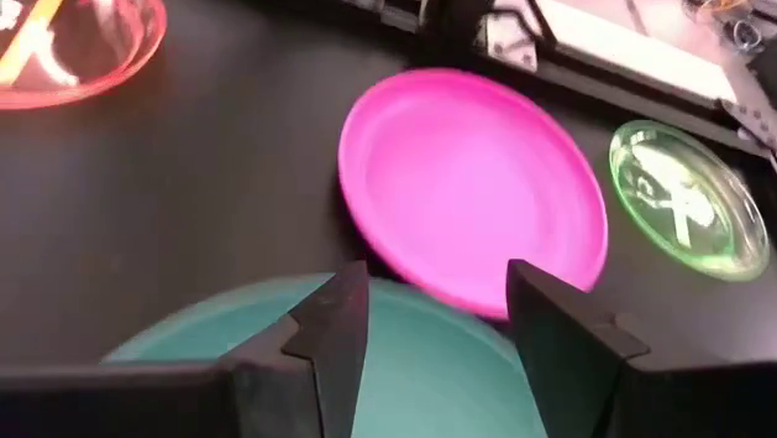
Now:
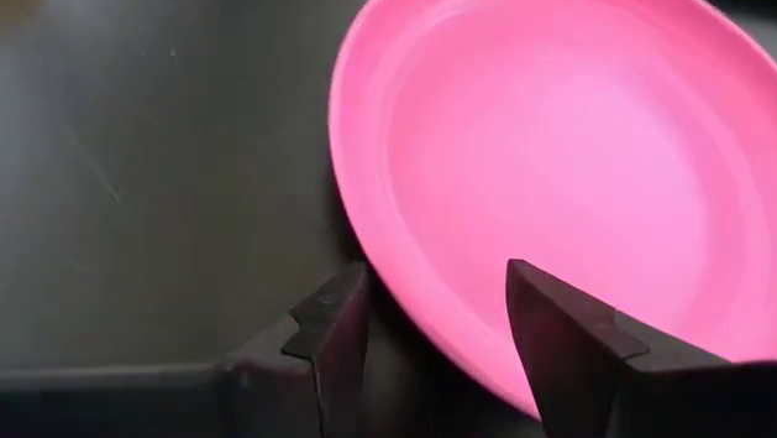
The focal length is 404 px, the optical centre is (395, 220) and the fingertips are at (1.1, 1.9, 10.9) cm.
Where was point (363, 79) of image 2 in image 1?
[357, 138]
